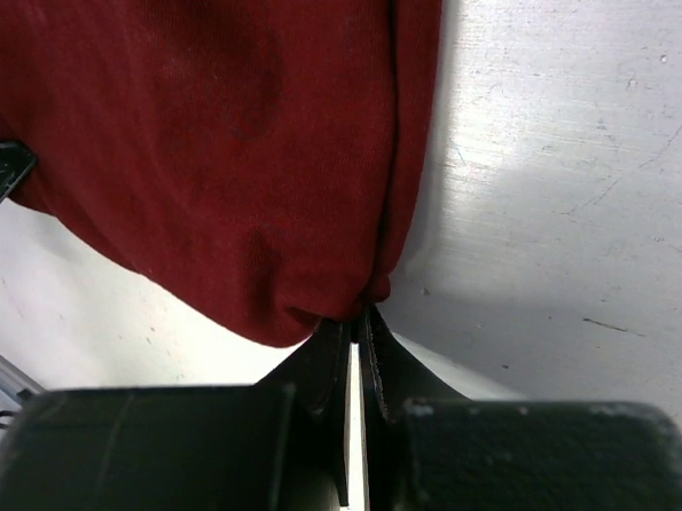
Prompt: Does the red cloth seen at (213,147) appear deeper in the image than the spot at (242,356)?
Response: No

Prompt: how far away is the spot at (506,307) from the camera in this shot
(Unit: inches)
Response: Looks like 5 inches.

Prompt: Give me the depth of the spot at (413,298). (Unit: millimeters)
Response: I'd say 138 millimeters.

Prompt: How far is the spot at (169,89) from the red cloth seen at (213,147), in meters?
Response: About 0.02 meters, straight-line.

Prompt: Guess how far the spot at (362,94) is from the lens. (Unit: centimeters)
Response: 11 centimeters from the camera.

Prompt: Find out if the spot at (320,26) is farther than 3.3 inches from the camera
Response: Yes

